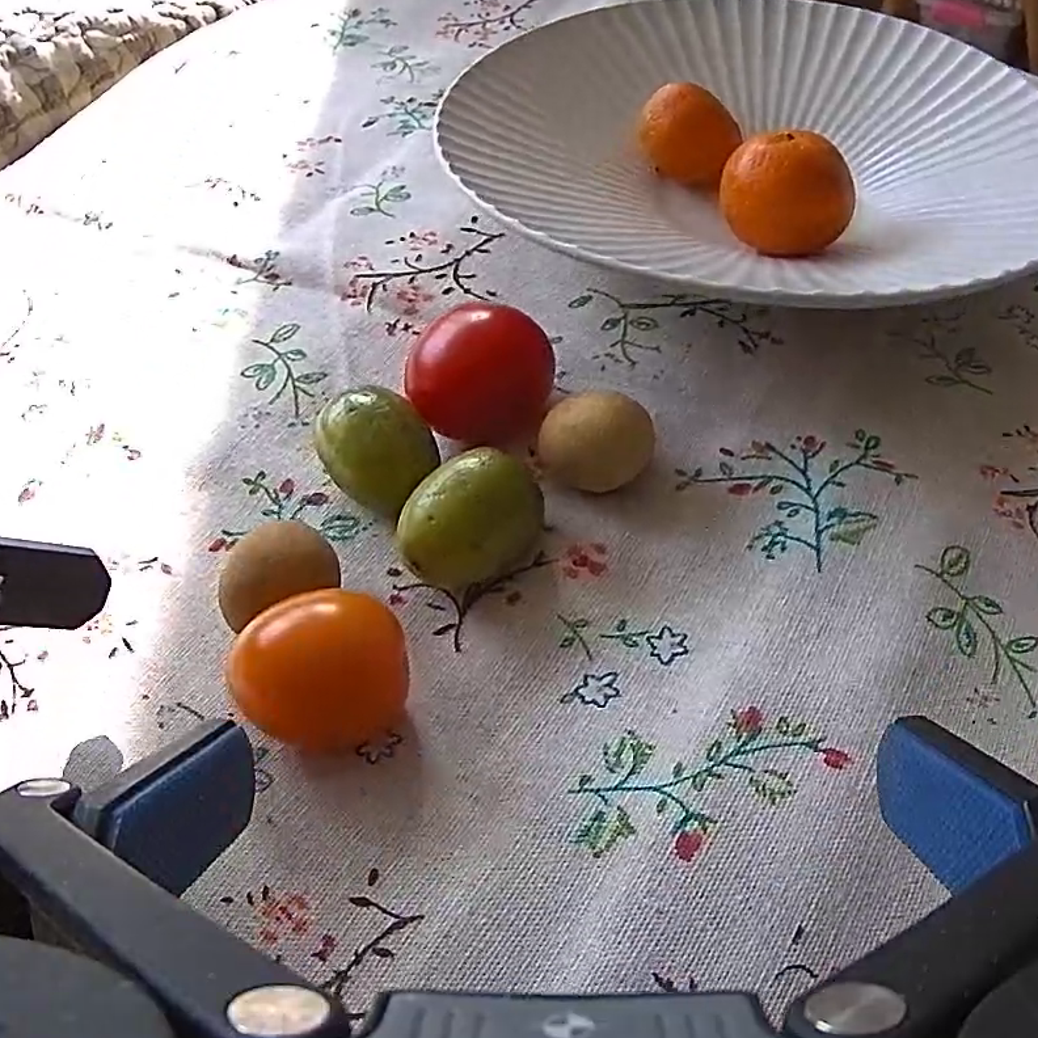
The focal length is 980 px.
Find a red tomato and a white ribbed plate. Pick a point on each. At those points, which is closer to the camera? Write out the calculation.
Red tomato: at (481, 368), depth ≈ 23.8 cm
White ribbed plate: at (977, 178), depth ≈ 28.8 cm
Depths: 23.8 < 28.8
Answer: red tomato
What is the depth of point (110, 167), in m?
0.373
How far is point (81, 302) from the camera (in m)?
0.310
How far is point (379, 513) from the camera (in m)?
0.233
